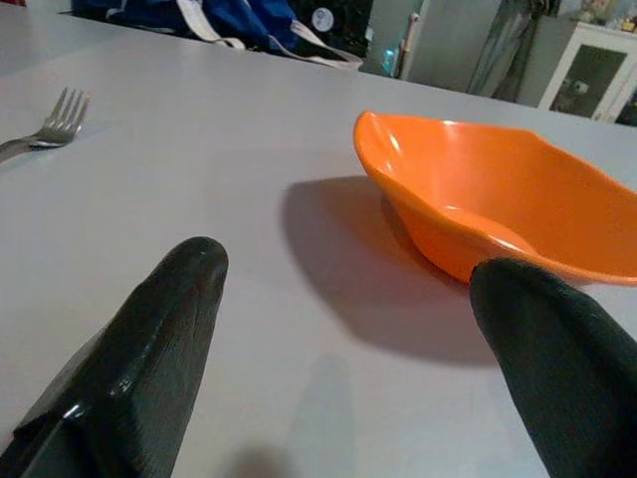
What depth does the camera see the surface at (536, 355) at in cm? Return JSON.

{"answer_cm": 7.9}

Is the surface at (265, 44) nearer to the point the photo was taken from than the surface at (444, 286)? Return JSON.

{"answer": false}

Of the surface at (591, 326) and the surface at (320, 411), which has the smaller depth? Return JSON.

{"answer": "surface at (591, 326)"}

depth of the surface at (464, 218)
(Unit: cm) Return JSON.

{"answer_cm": 29.0}

Estimate depth: the surface at (42, 317). (Unit: cm) Return JSON.

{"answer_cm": 15.6}

